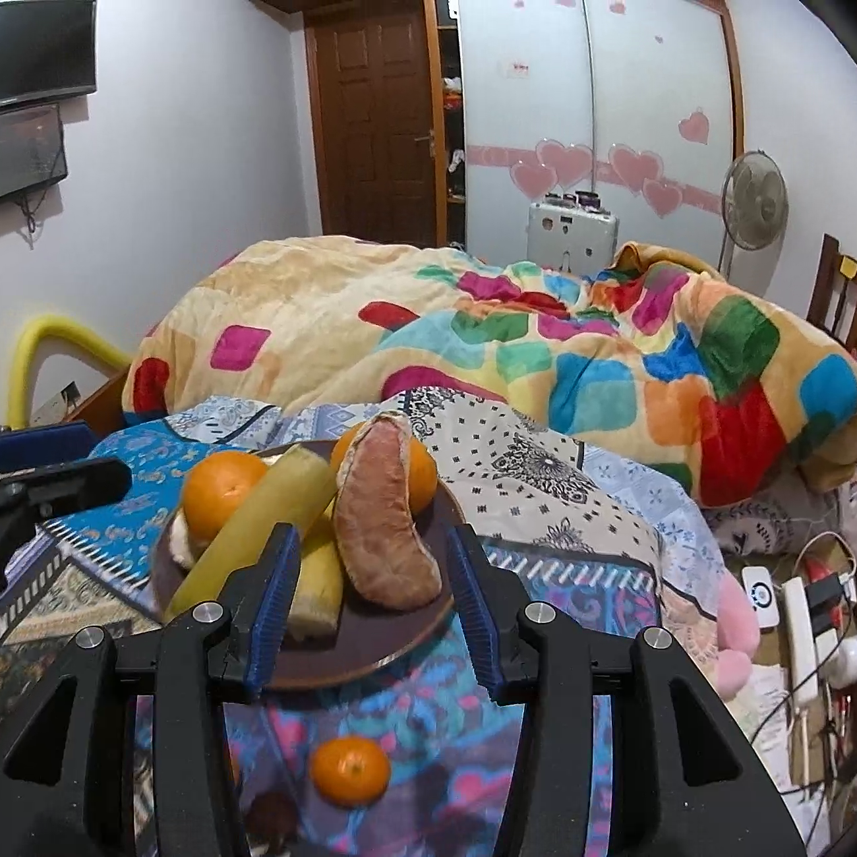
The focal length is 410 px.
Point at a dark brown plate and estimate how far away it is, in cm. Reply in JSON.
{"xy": [369, 660], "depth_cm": 16.9}
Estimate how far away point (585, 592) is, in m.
0.203
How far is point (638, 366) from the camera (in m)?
0.471
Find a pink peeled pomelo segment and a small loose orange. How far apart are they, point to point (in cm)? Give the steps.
Pink peeled pomelo segment: at (382, 521), depth: about 19.5 cm
Small loose orange: at (349, 768), depth: about 12.3 cm
Offset across the image: about 9.2 cm
Depth offset = 19.5 - 12.3 = 7.2 cm
Distance = sqrt(offset across the image^2 + depth offset^2) = sqrt(9.2^2 + 7.2^2) = 11.7 cm
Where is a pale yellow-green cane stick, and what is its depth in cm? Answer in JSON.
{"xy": [257, 528], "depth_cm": 17.9}
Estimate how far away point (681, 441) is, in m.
0.374
